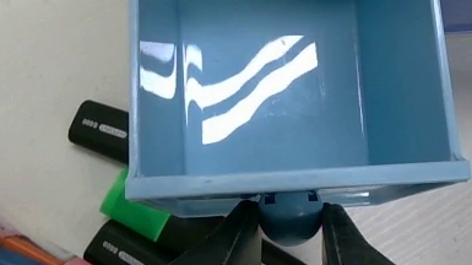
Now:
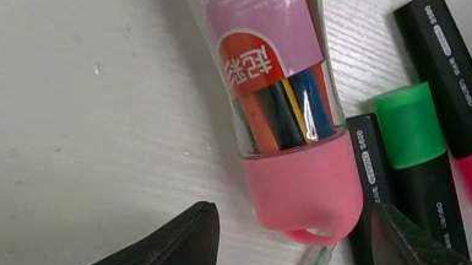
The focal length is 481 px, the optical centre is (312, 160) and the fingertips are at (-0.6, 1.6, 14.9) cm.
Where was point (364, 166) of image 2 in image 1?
[127, 262]
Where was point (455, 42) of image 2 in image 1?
[122, 120]
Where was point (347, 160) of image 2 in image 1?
out of view
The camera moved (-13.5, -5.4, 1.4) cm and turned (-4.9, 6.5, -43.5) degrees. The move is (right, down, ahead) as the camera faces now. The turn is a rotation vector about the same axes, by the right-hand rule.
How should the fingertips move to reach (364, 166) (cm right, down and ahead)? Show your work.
In image 1: (127, 262)
Lens distortion: small
With the camera's turn undone = (127, 262) rotated by (4.9, -6.5, 43.5) degrees = (61, 45)
Parallax in x = 61 - 364 = -303 px
Pixels from centre = 61 - 312 = -251 px
Depth = (focal length · move right - pixels from centre · move ahead) / parallax = (481 · (-13.5) - (-251) · 1.4) / (-303) = (-6493.5 - (-351.4)) / (-303) = -6142.1 / (-303) = 20.3 cm
Right of the camera = (x - centre x) · depth / focal length = (364 - 312) · 20.3 / 481 = 2.2 cm
Down from the camera = (y - centre y) · depth / focal length = (166 - 160) · 20.3 / 481 = 0.3 cm
Offset = (right, down, depth) - fingertips = (2.2, 0.3, 20.3) - (-0.6, 1.6, 14.9) = (2.8, -1.3, 5.4) cm
Would closing now pinch that exact spot? no
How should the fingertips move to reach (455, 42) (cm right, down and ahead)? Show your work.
In image 1: (122, 120)
Lens distortion: small
With the camera's turn undone = (122, 120) rotated by (4.9, -6.5, 43.5) degrees = (158, -70)
Parallax in x = 158 - 455 = -297 px
Pixels from centre = 158 - 312 = -154 px
Depth = (focal length · move right - pixels from centre · move ahead) / parallax = (481 · (-13.5) - (-154) · 1.4) / (-297) = (-6493.5 - (-215.6)) / (-297) = -6277.9 / (-297) = 21.1 cm
Right of the camera = (x - centre x) · depth / focal length = (455 - 312) · 21.1 / 481 = 6.3 cm
Down from the camera = (y - centre y) · depth / focal length = (42 - 160) · 21.1 / 481 = -5.2 cm
Offset = (right, down, depth) - fingertips = (6.3, -5.2, 21.1) - (-0.6, 1.6, 14.9) = (6.9, -6.8, 6.2) cm
Would closing now pinch that exact spot? no
